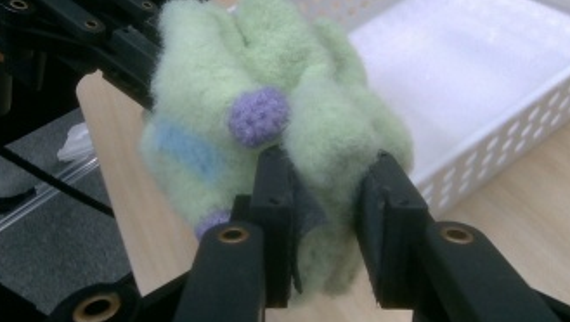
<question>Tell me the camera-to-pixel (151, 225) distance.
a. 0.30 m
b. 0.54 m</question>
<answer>a.</answer>
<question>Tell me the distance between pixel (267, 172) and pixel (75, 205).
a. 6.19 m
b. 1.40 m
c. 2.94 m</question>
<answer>b.</answer>
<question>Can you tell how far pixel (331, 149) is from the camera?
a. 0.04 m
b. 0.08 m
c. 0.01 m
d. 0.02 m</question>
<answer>b.</answer>
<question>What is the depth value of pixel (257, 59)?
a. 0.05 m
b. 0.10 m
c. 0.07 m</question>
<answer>b.</answer>
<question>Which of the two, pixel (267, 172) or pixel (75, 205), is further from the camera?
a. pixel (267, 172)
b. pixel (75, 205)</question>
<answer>b.</answer>
